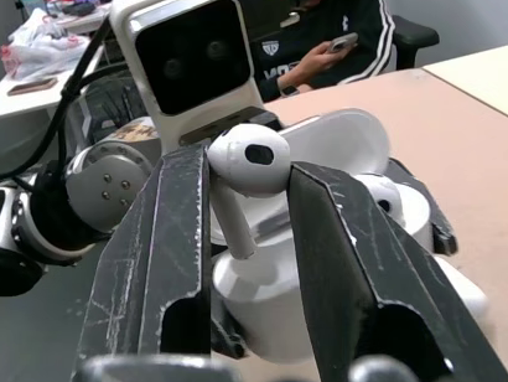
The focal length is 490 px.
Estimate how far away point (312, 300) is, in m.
0.08
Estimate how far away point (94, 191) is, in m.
0.29
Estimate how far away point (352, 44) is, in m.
1.20
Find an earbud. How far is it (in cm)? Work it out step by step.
Position in the image: (249, 158)
Endpoints: (249, 124), (249, 196)
Size in pixels = 196 − 124 = 72 px
True size ≈ 1.5 cm
Distance from the camera = focal length × true size / size in pixels = 490 × 1.5 / 72 = 10.2 cm
